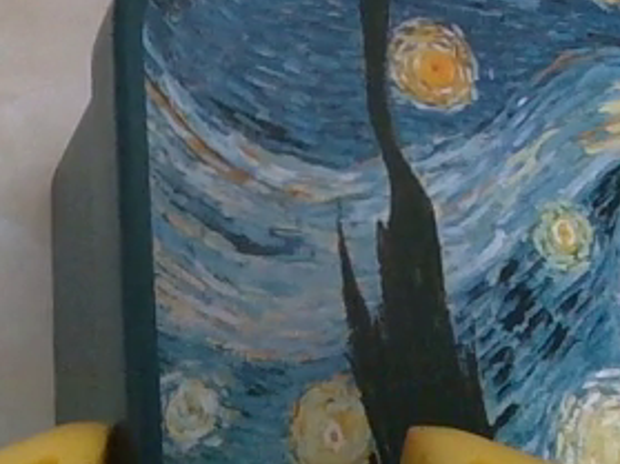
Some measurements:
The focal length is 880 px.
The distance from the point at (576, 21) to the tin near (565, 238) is 32 mm.
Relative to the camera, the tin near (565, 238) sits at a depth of 114 mm.
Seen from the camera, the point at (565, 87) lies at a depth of 119 mm.
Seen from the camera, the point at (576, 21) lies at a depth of 123 mm.
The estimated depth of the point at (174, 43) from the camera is 100 mm.
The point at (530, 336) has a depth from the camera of 108 mm.
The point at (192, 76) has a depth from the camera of 100 mm.
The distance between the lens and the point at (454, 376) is 103 mm.
